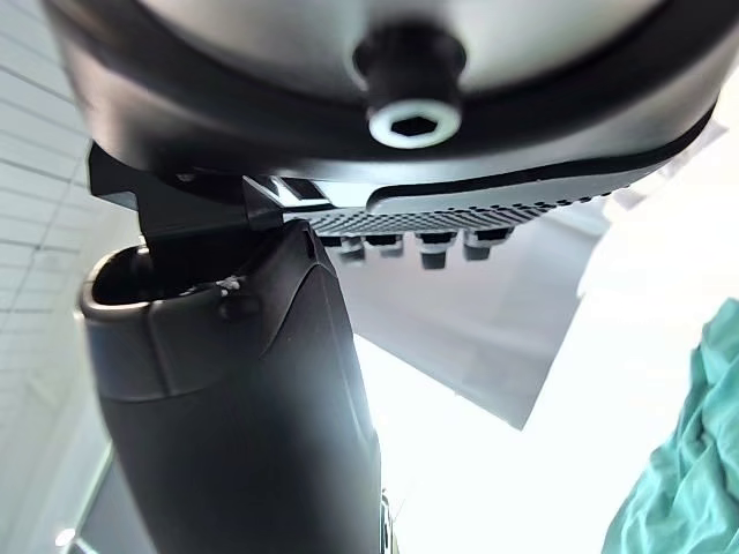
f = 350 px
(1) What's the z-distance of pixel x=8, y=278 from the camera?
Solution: Roughly 1523 mm.
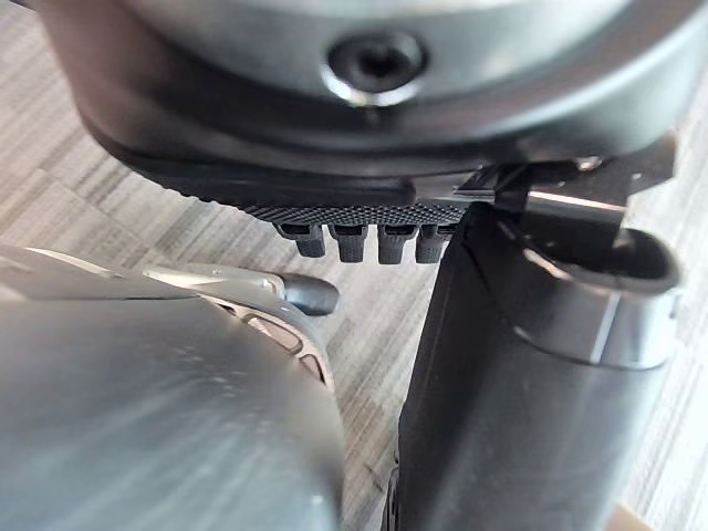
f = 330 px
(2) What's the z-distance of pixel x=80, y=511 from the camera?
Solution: Roughly 76 mm.
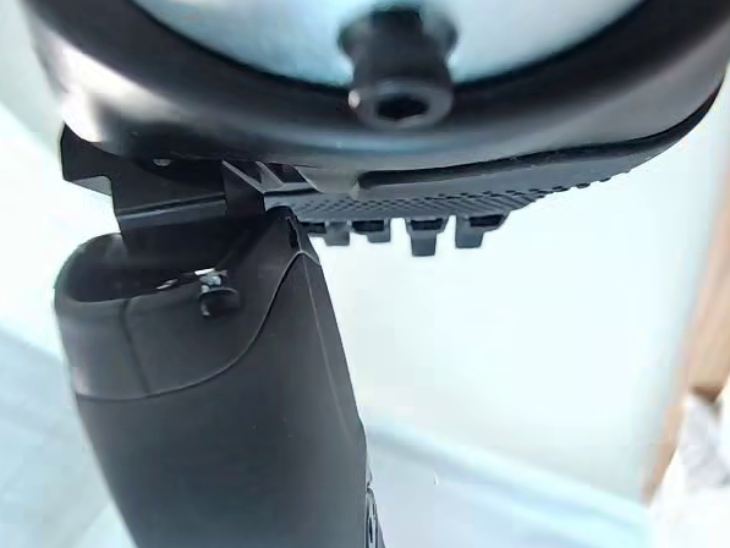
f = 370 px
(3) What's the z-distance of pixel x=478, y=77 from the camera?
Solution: Roughly 53 mm.
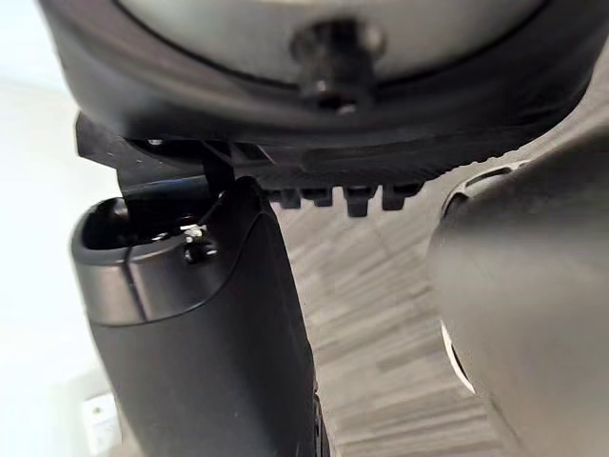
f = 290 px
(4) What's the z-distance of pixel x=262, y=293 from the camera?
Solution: Roughly 65 mm.
